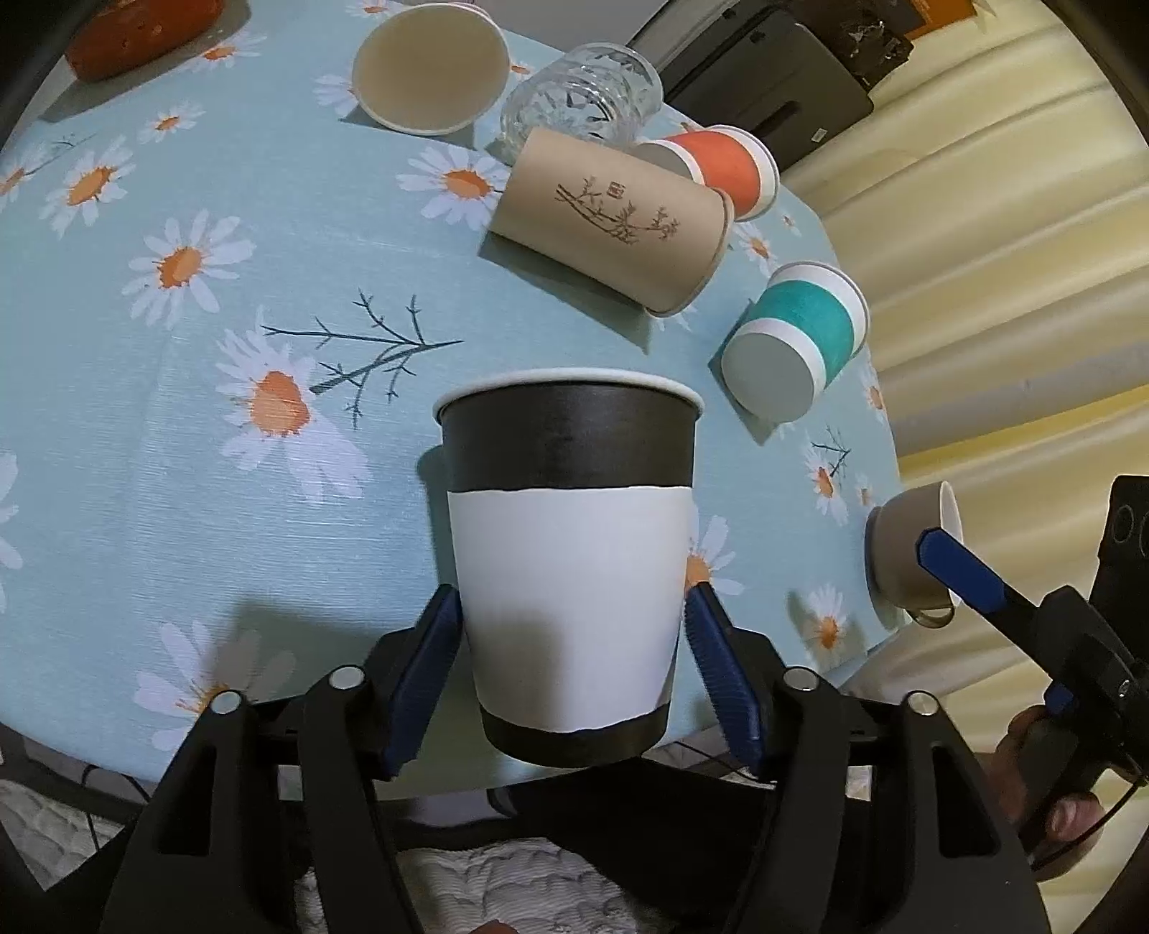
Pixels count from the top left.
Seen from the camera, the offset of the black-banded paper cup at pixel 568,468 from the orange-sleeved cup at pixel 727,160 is 8.9 centimeters to the left, 18.3 centimeters down and 10.7 centimeters back.
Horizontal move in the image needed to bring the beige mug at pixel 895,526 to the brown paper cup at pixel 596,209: left.
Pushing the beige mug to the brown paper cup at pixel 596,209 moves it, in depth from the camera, closer
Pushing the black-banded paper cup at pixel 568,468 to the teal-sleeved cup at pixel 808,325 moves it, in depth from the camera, farther
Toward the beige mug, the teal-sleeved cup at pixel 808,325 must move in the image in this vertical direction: down.
